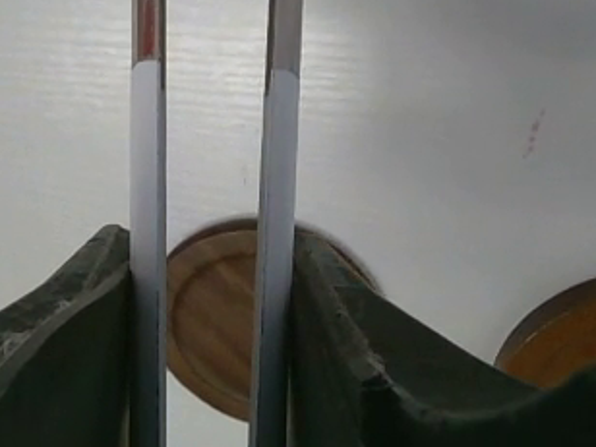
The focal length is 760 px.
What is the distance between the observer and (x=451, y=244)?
0.861ft

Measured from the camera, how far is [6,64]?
0.26 meters

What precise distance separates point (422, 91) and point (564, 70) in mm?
41

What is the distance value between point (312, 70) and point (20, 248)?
0.14 metres

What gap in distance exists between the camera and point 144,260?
123 millimetres

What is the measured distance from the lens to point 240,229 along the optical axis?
0.891 ft

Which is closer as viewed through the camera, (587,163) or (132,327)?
(132,327)

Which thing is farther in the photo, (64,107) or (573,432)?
(64,107)

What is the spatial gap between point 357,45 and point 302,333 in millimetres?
148

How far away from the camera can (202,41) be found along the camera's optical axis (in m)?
0.24

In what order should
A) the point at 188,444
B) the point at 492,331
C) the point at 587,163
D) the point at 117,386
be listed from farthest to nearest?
1. the point at 188,444
2. the point at 492,331
3. the point at 587,163
4. the point at 117,386

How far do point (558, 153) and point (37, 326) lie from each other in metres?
0.19

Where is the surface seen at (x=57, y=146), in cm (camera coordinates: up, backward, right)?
(2.8, -26.9, -8.8)

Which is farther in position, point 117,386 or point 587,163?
point 587,163

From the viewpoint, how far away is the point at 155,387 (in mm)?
120

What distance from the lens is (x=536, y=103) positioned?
0.23 meters

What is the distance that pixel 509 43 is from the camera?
22.6 cm

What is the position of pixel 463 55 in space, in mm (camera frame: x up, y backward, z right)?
(51, -230, 49)

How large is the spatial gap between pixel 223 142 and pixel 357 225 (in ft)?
0.18

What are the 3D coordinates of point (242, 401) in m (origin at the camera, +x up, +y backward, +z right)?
(-0.069, -0.305, -0.022)

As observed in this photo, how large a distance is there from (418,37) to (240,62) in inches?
2.22

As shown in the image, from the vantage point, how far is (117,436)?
0.10 metres

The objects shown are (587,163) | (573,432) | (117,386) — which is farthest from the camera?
(587,163)
